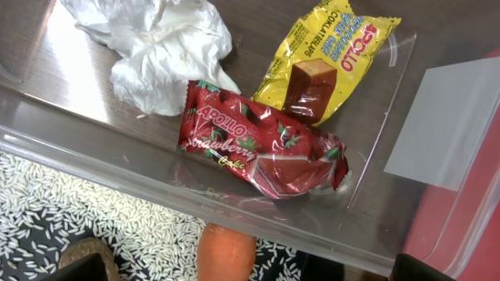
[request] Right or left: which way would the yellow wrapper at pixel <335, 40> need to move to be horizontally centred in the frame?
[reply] left
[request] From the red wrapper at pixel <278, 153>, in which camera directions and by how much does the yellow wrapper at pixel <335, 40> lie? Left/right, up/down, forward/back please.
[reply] 3.6 cm right; 7.1 cm up; 0.1 cm back
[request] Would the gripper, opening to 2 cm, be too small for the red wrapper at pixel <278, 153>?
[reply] yep
